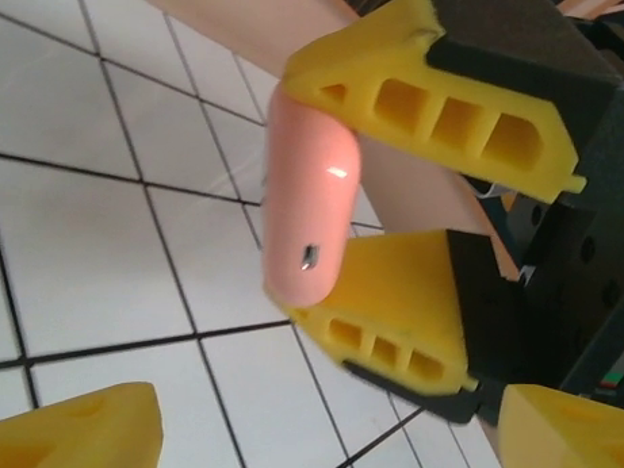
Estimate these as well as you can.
**Question:** In this picture, how far from the camera is the spot at pixel [513, 87]? Use centimetres. Leave out the unit.
**Answer:** 9.7

**Question:** In this picture, how far from the camera is the spot at pixel [482, 256]? Use centimetres. Leave out the unit.
**Answer:** 17.8

**Question:** In this picture, how far from the camera is the spot at pixel [270, 204]? Use centimetres. Leave out the unit.
**Answer:** 12.7

**Question:** In this picture, how far from the camera is the spot at pixel [563, 102]? Use centimetres. Leave out the unit.
**Answer:** 9.5

